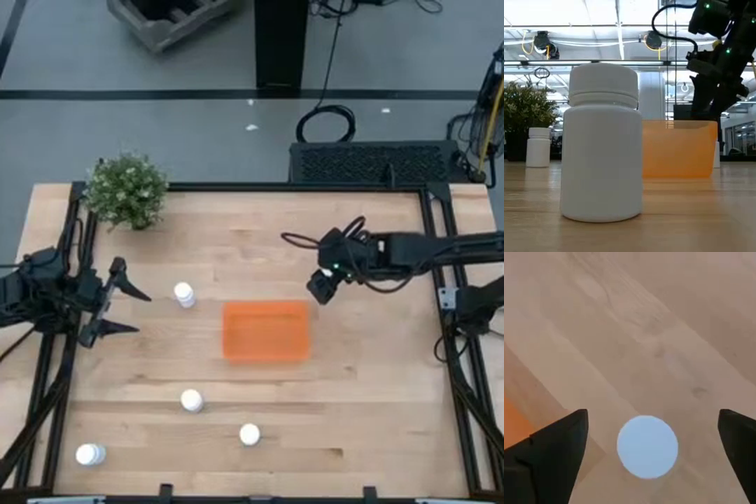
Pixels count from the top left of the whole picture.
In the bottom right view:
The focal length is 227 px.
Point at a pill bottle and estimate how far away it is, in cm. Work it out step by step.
Position in the image: (647, 446)
Opposite edges: (647, 416), (647, 478)
Span in pixels = 478 - 416 = 62 px
True span ~ 5.5 cm
Distance from the camera = focal length * true span / span in pixels = 227 * 5.5 / 62 = 20.1 cm
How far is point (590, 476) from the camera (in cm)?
20.2
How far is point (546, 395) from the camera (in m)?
0.220
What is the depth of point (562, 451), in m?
0.076
